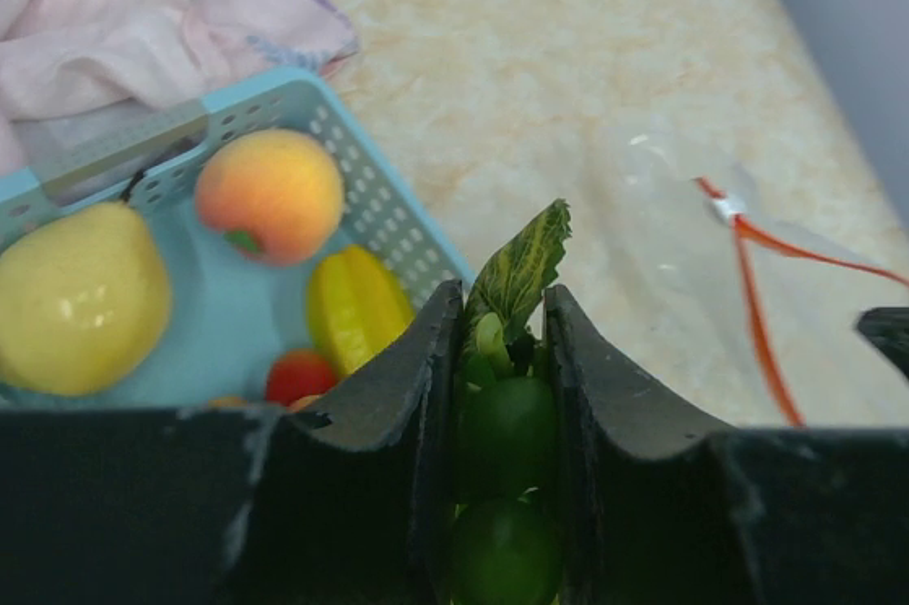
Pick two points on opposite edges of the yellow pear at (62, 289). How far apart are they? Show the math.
Physical size: about 7.7 cm
Edge pixels: (33, 231), (110, 384)
Apparent size = sqrt((110 - 33)^2 + (384 - 231)^2) = 171 px
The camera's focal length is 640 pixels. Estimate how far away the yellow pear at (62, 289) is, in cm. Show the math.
Distance from the camera = focal length * physical size / apparent size = 640 * 7.7 / 171 = 28.8 cm
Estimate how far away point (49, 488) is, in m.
0.032
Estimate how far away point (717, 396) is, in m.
0.500
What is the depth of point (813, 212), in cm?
64.8
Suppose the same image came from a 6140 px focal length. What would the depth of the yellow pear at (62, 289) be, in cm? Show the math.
Distance from the camera = focal length * physical size / apparent size = 6140 * 7.7 / 171 = 276.5 cm
